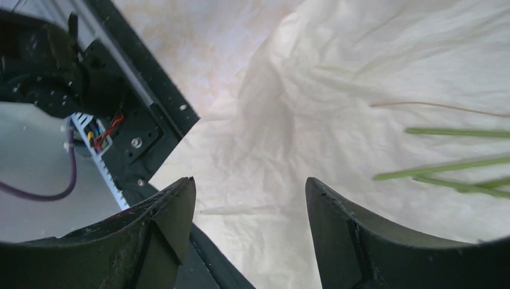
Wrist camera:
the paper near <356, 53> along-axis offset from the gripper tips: 6.9 in
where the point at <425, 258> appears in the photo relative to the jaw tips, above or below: below
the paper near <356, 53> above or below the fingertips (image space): above
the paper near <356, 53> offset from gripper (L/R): right: 4.5 in
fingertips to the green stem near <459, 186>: 8.2 in
